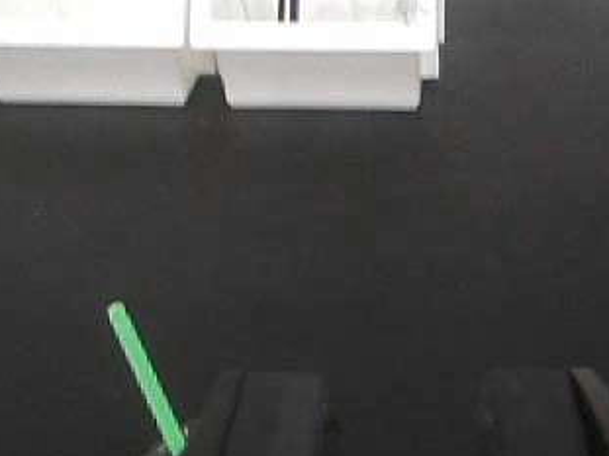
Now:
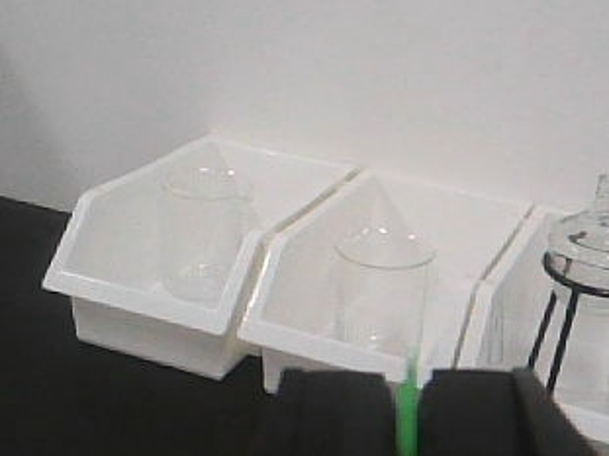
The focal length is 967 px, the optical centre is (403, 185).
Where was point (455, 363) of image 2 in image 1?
[189, 11]
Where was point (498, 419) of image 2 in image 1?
on the gripper
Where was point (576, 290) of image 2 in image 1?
out of view
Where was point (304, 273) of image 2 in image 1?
out of view
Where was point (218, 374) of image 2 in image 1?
out of view
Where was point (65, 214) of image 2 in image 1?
out of view
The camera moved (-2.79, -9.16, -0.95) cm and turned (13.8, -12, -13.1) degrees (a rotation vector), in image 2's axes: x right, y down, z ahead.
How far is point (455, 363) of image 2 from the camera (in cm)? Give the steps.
In image 1: (189, 11)
Lens distortion: small
Without the rotation = (189, 11) rotated by (-13.8, 12, 13.1) degrees = (413, 226)
Disparity in y = 226 - 363 = -137 px
Pixels from centre = 226 - 185 = 41 px
Depth = (focal length * move down - pixels from centre * move ahead) / disparity = (967 * (-9.16) - 41 * (-0.95)) / (-137) = (-8857.72 - (-38.95)) / (-137) = -8818.77 / (-137) = 64.4 cm
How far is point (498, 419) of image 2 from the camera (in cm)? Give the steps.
In image 1: it moves with the camera, so can't triangulate
Depth by eye: about 10.5 cm
